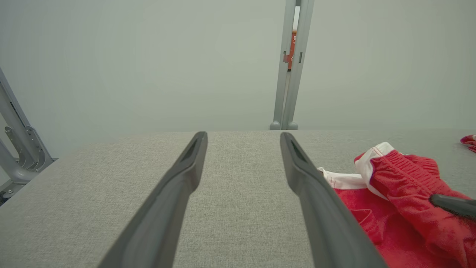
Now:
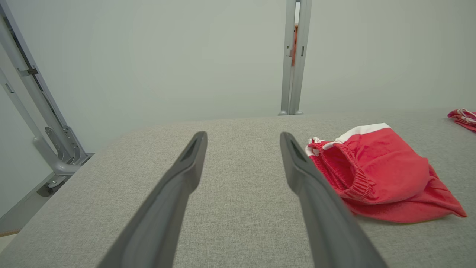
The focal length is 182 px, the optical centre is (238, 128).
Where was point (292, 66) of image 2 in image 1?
[288, 73]
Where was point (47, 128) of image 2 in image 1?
[7, 128]
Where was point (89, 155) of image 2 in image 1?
[54, 160]
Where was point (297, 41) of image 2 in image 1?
[295, 46]
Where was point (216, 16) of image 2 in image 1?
[206, 12]
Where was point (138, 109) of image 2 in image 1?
[112, 112]
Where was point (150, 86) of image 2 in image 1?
[126, 86]
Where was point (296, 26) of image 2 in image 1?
[294, 31]
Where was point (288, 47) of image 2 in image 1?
[284, 52]
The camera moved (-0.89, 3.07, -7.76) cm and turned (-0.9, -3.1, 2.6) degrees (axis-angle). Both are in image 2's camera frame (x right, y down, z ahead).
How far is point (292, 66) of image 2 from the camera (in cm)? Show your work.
Same point in image 1: (288, 73)
Lens distortion: small
Without the rotation = (288, 73) rotated by (0.9, 3.1, -2.6) degrees = (296, 66)
Disparity in x = 296 - 292 = 4 px, too small to triangulate
Depth ≈ 70.0 cm
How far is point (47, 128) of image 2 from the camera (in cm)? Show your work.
Same point in image 1: (7, 128)
Lens distortion: too large to triangulate
Depth ≈ 78.4 cm
